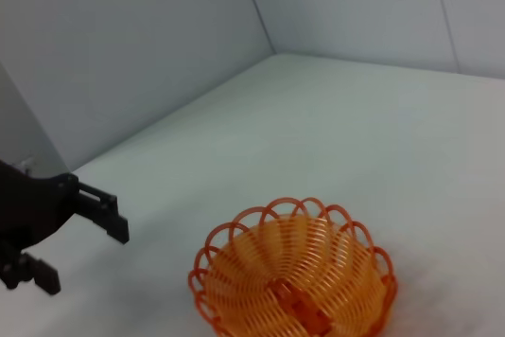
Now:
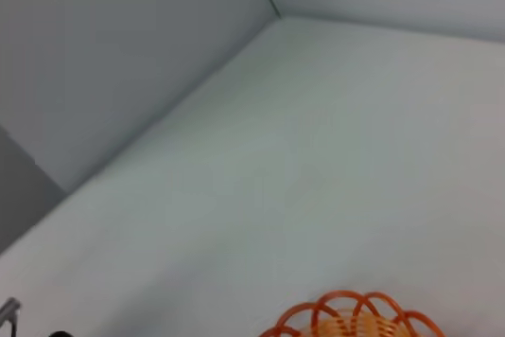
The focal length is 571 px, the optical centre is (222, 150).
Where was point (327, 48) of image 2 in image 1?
[310, 75]
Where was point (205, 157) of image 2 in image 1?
[196, 146]
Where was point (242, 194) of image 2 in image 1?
[222, 170]
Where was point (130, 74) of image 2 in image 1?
[142, 77]
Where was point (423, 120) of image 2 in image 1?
[372, 123]
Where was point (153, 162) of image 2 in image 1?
[151, 150]
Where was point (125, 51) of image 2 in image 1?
[141, 57]
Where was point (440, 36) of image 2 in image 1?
[398, 69]
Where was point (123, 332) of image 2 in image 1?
[108, 259]
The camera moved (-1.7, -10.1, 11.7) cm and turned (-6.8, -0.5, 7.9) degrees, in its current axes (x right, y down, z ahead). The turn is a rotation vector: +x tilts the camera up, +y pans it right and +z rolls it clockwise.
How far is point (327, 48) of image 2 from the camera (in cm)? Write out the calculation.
Same point in image 1: (310, 75)
Lens distortion: small
With the camera's turn undone = (310, 75) rotated by (6.8, 0.5, -7.9) degrees = (301, -7)
Disparity in y = -7 - 48 = -55 px
Pixels from centre = -7 - 150 = -157 px
Depth = (focal length * move down - pixels from centre * move ahead) / disparity = (571 * (-10.1) - (-157) * 11.7) / (-55) = (-5767.1 - (-1836.9)) / (-55) = -3930.2 / (-55) = 71.5 cm
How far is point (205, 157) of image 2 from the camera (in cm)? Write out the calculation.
Same point in image 1: (196, 146)
Lens distortion: small
With the camera's turn undone = (196, 146) rotated by (6.8, 0.5, -7.9) degrees = (196, 81)
Disparity in y = 81 - 157 = -76 px
Pixels from centre = 81 - 150 = -69 px
Depth = (focal length * move down - pixels from centre * move ahead) / disparity = (571 * (-10.1) - (-69) * 11.7) / (-76) = (-5767.1 - (-807.3)) / (-76) = -4959.8 / (-76) = 65.3 cm
